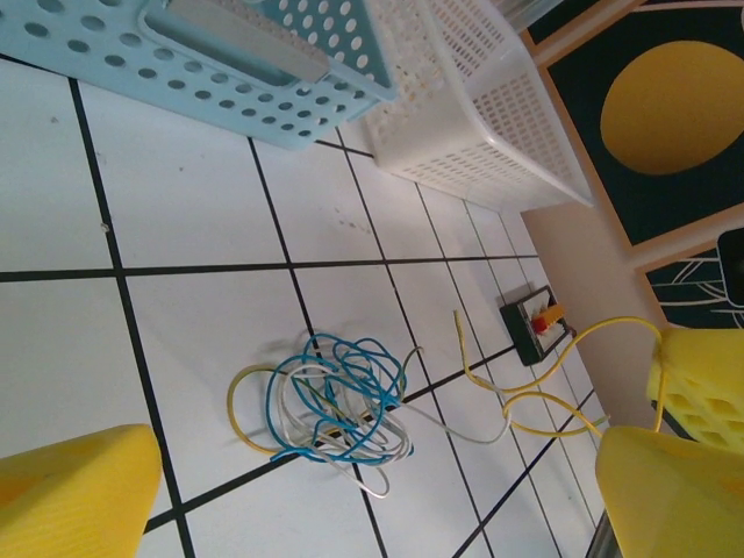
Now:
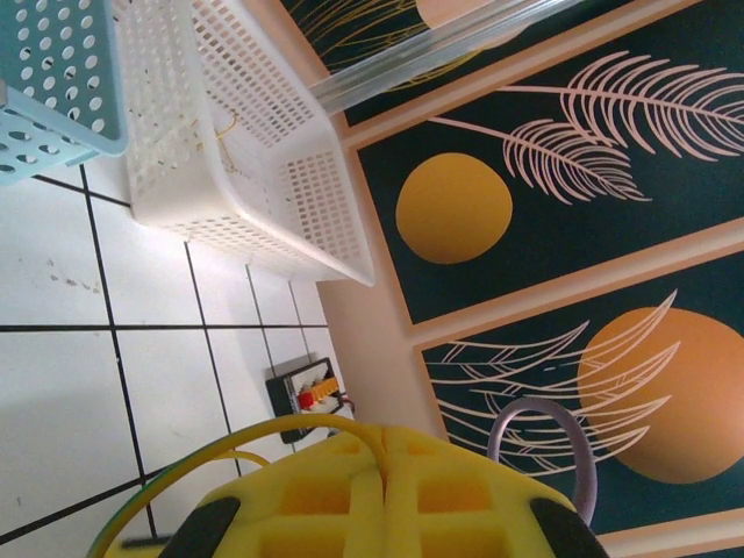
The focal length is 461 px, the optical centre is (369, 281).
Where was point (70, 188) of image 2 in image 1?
[334, 147]
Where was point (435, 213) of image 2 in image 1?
[650, 118]
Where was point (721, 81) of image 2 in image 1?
out of view
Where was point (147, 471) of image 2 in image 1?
[432, 381]
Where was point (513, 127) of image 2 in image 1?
out of view
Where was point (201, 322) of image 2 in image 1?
[442, 256]
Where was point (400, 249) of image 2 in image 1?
[609, 165]
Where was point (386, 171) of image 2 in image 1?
[585, 82]
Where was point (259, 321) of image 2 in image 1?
[484, 253]
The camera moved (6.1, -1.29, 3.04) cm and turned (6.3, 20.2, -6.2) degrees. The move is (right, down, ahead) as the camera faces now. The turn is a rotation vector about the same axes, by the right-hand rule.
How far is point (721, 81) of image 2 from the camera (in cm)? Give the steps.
Match in image 1: out of view, so can't triangulate
Estimated depth ~ 62.8 cm
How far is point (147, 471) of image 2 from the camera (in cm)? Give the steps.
Match in image 1: (432, 381)
Lens distortion: small
Corrected for the turn = (432, 381) rotated by (-6.3, -20.2, 6.2) degrees = (252, 436)
Shift in x = 252 - 147 = 105 px
Pixels from centre = 252 - 369 = -117 px
Depth = (focal length * move right - pixels from centre * move ahead) / shift = (461 * 6.1 - (-117) * 3.04) / 105 = (2812.1 - (-355.68)) / 105 = 3167.78 / 105 = 30.2 cm
